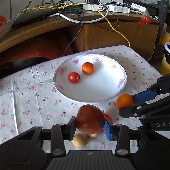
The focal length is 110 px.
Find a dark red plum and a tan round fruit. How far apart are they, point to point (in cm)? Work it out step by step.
Dark red plum: pixel (89, 119), depth ~ 13.5 cm
Tan round fruit: pixel (79, 140), depth ~ 17.6 cm
Difference across the image ~ 5.2 cm
Depth difference = 17.6 - 13.5 = 4.1 cm
Straight-line distance = sqrt(difference across the image**2 + depth difference**2) = sqrt(5.2**2 + 4.1**2) = 6.6 cm
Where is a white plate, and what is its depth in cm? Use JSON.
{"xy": [104, 94], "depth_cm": 25.7}
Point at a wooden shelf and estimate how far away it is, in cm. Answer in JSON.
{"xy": [30, 31], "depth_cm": 22.7}
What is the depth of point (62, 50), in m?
0.44
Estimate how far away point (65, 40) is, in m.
0.46
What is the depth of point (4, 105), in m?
0.23
